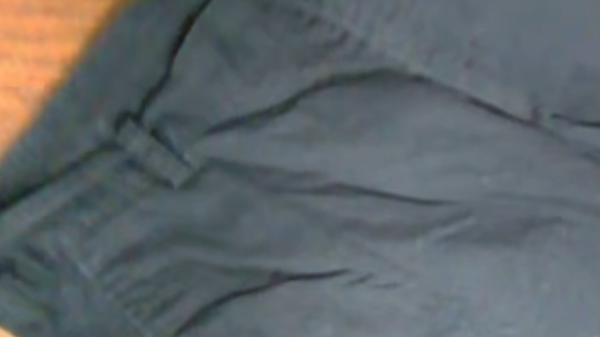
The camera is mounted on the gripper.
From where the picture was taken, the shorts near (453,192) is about 374 millimeters away.
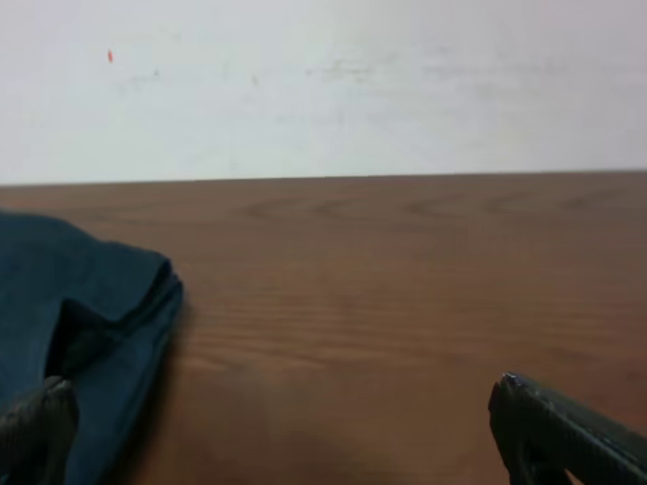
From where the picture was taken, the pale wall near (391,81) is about 567 millimeters away.
